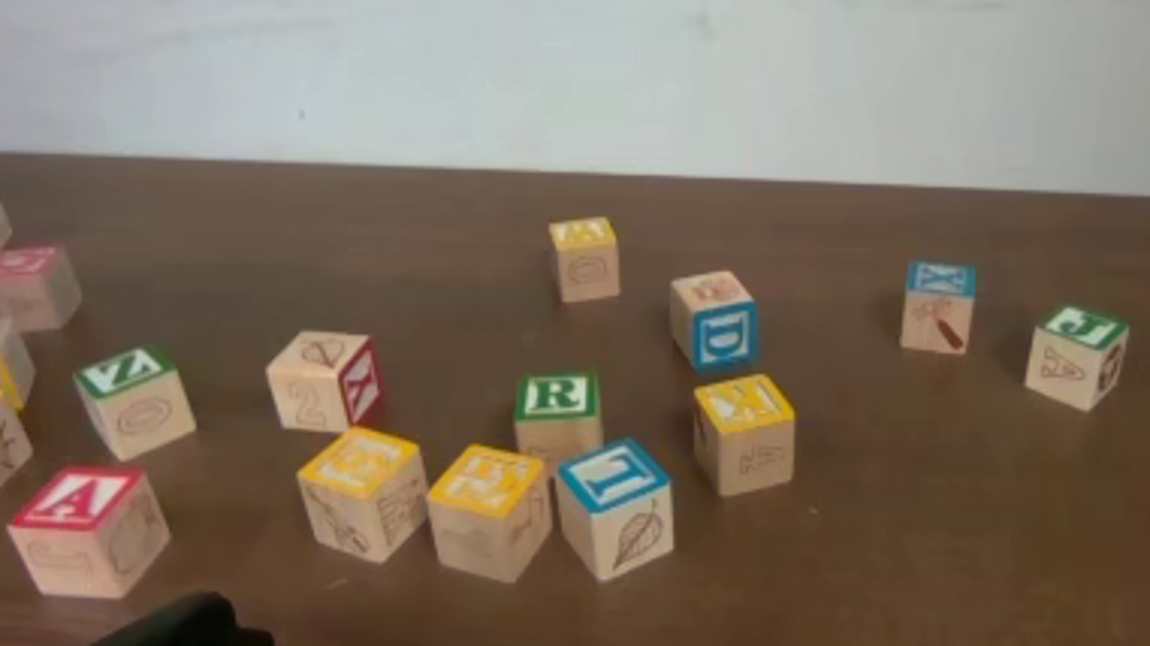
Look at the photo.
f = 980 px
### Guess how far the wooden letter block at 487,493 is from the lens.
Approximately 328 millimeters

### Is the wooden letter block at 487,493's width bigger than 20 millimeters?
Yes

